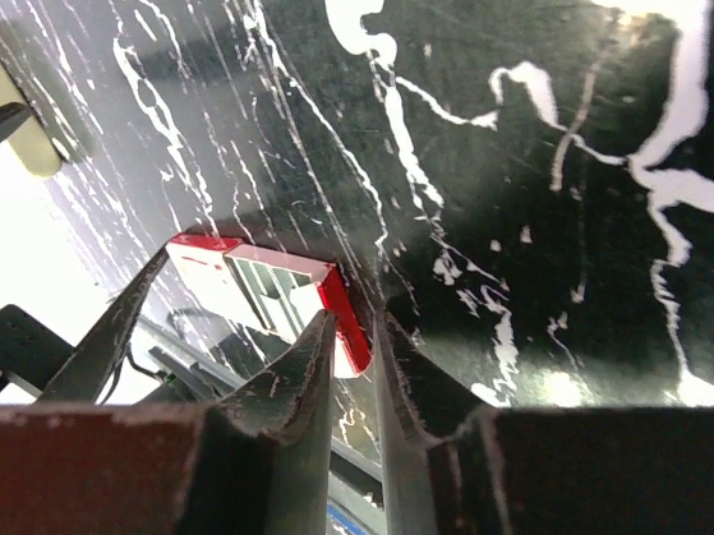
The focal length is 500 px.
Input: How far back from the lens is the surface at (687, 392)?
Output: 8.6 cm
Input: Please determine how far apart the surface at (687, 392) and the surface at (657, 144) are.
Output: 4.6 cm
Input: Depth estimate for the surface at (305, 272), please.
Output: 15.6 cm
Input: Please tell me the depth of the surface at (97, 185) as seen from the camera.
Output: 34.0 cm
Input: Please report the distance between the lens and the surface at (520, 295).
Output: 10.4 cm
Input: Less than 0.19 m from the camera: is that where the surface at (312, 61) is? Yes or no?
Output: Yes
